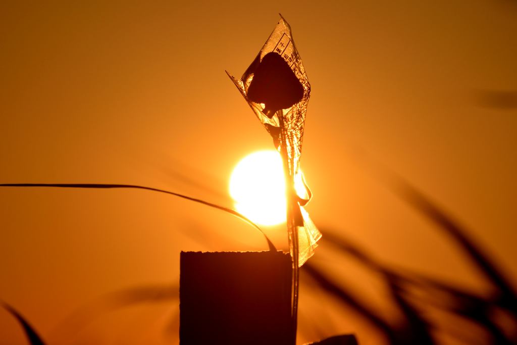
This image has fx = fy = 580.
[request] how far between pixel 261,267 and the twisted plastic wrapper near 284,124
I need it in centimetres.
[reply] 15.9
[request] I need the actual distance from pixel 274,41 to pixel 190,261, not the on-screen one. I need it in centimetres.
[reply] 24.9
[request] Quick one: the twisted plastic wrapper near 284,124 or pixel 269,260, which is farther out from the camera?
[reply] twisted plastic wrapper near 284,124
[request] Distance of pixel 261,267 from the lens? I need it in centimetres.
[reply] 49.8
[request] Guess how far pixel 274,41 is from the lens. I need it in centimetres.
[reply] 60.4
[request] Tell me the distance between the camera and pixel 190,261. I need it in centimetres.
[reply] 49.5
